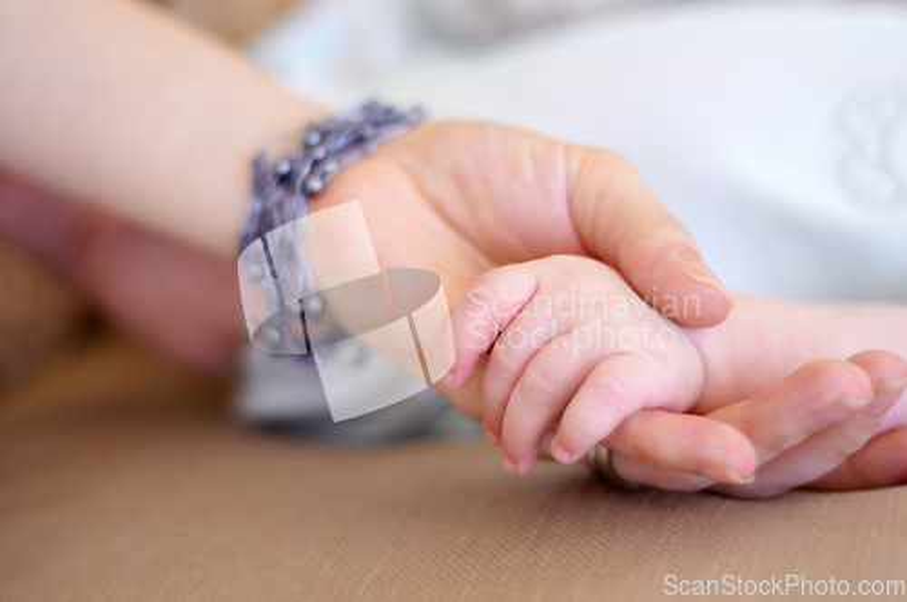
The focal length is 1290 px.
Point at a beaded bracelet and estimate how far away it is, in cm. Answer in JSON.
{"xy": [292, 209], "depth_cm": 34.3}
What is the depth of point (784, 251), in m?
0.375
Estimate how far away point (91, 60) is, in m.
0.380
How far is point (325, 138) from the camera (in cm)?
35.6
